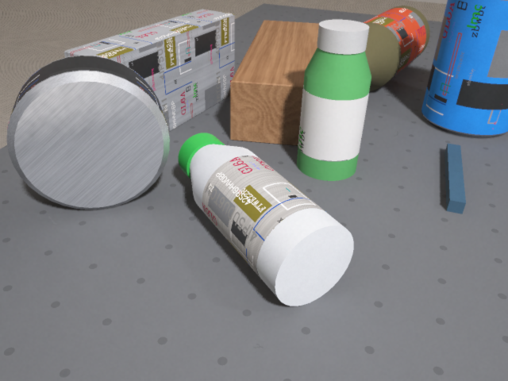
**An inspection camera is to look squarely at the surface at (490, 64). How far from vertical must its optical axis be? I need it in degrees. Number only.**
90

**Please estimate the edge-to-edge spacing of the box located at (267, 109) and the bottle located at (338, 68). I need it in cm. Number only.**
0.7

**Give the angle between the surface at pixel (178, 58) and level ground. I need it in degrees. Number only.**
90

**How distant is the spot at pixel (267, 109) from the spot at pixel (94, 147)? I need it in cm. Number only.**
13.7

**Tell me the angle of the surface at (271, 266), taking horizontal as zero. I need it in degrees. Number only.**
74

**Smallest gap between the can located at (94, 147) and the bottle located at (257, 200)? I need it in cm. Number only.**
0.8

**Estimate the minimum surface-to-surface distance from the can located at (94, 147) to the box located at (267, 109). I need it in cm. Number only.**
6.9

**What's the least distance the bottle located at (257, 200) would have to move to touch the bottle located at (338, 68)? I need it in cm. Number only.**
4.8

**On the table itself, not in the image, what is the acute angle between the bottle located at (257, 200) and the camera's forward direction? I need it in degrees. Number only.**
32

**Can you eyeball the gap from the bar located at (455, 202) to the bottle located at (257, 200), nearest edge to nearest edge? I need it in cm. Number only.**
9.8

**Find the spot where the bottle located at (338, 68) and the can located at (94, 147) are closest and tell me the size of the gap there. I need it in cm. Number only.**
8.9

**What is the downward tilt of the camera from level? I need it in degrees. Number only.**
33

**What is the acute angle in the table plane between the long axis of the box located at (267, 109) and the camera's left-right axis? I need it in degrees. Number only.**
82

